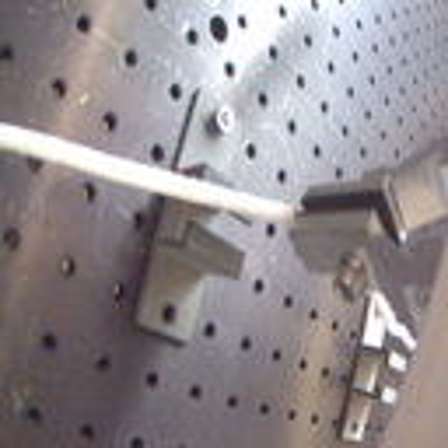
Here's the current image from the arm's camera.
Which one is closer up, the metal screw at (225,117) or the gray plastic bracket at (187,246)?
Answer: gray plastic bracket
